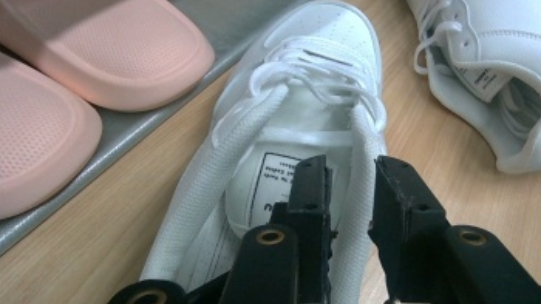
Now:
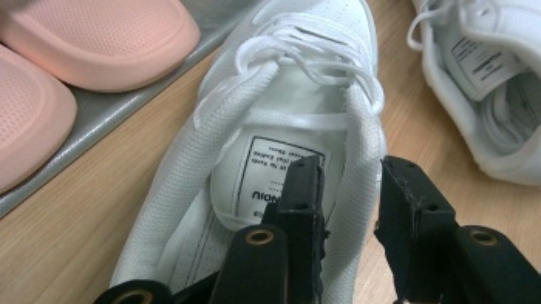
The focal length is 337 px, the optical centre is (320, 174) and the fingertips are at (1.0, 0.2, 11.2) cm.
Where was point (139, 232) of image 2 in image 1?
[163, 241]
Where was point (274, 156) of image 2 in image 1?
[284, 171]
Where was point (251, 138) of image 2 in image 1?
[263, 153]
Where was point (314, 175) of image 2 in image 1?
[322, 175]
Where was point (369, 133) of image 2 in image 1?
[372, 150]
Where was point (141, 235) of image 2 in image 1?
[164, 244]
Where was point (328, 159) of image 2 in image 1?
[335, 173]
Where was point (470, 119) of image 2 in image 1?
[484, 117]
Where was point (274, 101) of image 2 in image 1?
[284, 119]
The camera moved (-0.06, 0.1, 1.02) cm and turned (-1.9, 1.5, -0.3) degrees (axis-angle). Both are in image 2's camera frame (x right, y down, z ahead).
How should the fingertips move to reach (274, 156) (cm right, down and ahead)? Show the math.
Same point in image 1: (284, 171)
Lens distortion: small
Corrected for the turn = (284, 171) rotated by (1.9, -1.5, 0.3) degrees = (275, 160)
Parallax in y = 160 - 156 = 4 px, too small to triangulate
Estimated depth ≈ 16.3 cm
Right of the camera = (x - centre x) * depth / focal length = (274 - 320) * 16.3 / 337 = -2.2 cm
Down from the camera = (y - centre y) * depth / focal length = (156 - 174) * 16.3 / 337 = -0.9 cm
From the fingertips = (right, down, depth) - fingertips = (-2.2, -0.9, 16.3) - (1.0, 0.2, 11.2) = (-3.2, -1.1, 5.1) cm
Between the fingers? no
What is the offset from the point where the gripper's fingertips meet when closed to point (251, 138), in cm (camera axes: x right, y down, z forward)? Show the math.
Same point in image 1: (263, 153)
Lens distortion: small
Corrected for the turn = (263, 153) rotated by (1.9, -1.5, 0.3) degrees = (254, 141)
Parallax in x = 254 - 251 = 3 px, too small to triangulate
Estimated depth ≈ 16.4 cm
Right of the camera = (x - centre x) * depth / focal length = (251 - 320) * 16.4 / 337 = -3.4 cm
Down from the camera = (y - centre y) * depth / focal length = (138 - 174) * 16.4 / 337 = -1.8 cm
From the fingertips = (right, down, depth) - fingertips = (-3.4, -1.8, 16.4) - (1.0, 0.2, 11.2) = (-4.4, -2.0, 5.2) cm
Between the fingers? no
